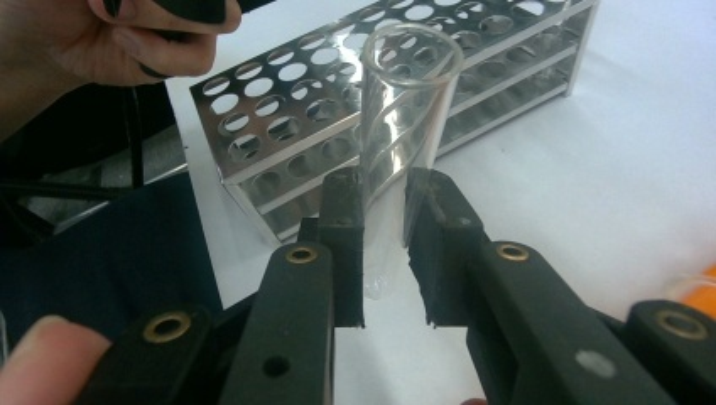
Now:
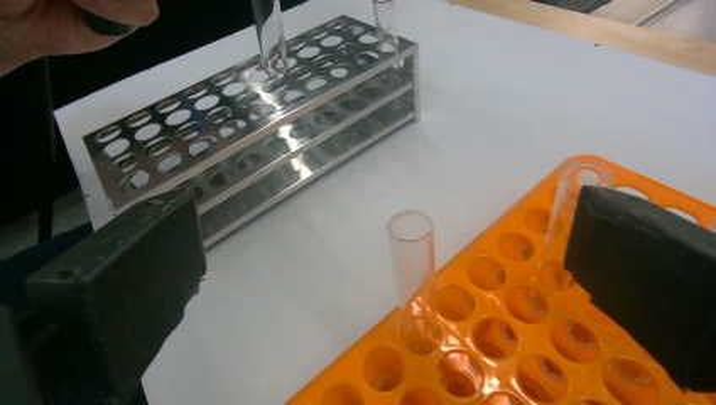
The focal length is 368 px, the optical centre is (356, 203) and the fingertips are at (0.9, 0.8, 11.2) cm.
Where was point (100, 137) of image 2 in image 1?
[207, 89]
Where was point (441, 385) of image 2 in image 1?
out of view
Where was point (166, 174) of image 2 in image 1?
[280, 142]
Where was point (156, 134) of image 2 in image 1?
[268, 90]
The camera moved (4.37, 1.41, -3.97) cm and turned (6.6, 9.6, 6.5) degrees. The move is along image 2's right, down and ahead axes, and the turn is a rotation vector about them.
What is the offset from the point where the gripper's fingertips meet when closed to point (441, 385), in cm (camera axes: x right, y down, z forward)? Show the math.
Match in image 1: out of view, so can't triangulate
Depth ~ 14.9 cm
Right of the camera = (x - centre x) * depth / focal length = (441 - 356) * 14.9 / 368 = 3.4 cm
Down from the camera = (y - centre y) * depth / focal length = (385 - 203) * 14.9 / 368 = 7.4 cm
From the fingertips = (right, down, depth) - fingertips = (3.4, 7.4, 14.9) - (0.9, 0.8, 11.2) = (2.5, 6.6, 3.7) cm
If I closed now, would that point be between the fingertips? no
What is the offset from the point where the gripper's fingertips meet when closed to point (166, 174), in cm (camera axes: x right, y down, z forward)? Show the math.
Match in image 1: (280, 142)
Lens distortion: small
Corrected for the turn = (280, 142) rotated by (-6.6, -9.6, -6.5) degrees = (210, 196)
Shift in x = 210 - 166 = 44 px
Pixels from centre = 210 - 356 = -146 px
Depth = (focal length * move right - pixels from centre * move ahead) / shift = (368 * 4.37 - (-146) * (-3.97)) / 44 = (1608.16 - 579.62) / 44 = 1028.54 / 44 = 23.4 cm
Right of the camera = (x - centre x) * depth / focal length = (166 - 356) * 23.4 / 368 = -12.1 cm
Down from the camera = (y - centre y) * depth / focal length = (174 - 203) * 23.4 / 368 = -1.8 cm
From the fingertips = (right, down, depth) - fingertips = (-12.1, -1.8, 23.4) - (0.9, 0.8, 11.2) = (-13.0, -2.6, 12.2) cm
If I closed now, would that point be between the fingertips? no
